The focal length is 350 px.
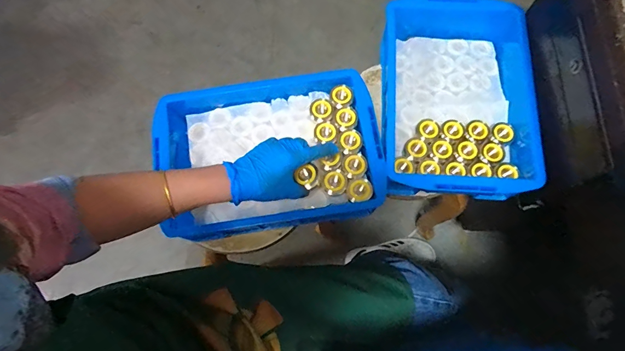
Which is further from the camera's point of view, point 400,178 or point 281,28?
point 281,28

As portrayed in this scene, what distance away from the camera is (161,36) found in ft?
4.072

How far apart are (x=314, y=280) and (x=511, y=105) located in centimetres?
46.6

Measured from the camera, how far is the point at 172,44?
4.097 feet

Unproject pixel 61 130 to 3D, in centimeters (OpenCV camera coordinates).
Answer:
(-82.8, -14.7, 116.2)

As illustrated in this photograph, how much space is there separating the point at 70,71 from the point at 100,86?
0.132m

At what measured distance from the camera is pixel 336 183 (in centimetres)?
56.8

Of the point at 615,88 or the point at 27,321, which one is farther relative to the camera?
the point at 615,88

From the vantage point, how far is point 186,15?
1.282 metres

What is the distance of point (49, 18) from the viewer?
1.289 m

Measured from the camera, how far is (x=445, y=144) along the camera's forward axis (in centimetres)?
59.8

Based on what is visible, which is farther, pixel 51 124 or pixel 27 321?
pixel 51 124

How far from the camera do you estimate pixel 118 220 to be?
0.391 metres

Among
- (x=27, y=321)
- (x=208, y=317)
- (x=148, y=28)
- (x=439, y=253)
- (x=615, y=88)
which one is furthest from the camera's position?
(x=148, y=28)

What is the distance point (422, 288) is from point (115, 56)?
50.56 inches

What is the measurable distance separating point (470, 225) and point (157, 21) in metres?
1.254

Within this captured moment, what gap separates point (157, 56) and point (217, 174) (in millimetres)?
1030

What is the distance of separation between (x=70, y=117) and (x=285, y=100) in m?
0.951

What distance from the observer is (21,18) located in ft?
4.187

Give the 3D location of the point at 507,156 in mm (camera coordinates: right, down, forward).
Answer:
(334, -32, 604)

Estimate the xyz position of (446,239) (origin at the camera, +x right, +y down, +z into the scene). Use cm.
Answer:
(38.9, 18.5, 102.1)

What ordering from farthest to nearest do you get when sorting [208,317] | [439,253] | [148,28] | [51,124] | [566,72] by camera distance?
[148,28] → [51,124] → [439,253] → [566,72] → [208,317]

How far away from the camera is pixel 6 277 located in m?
0.203
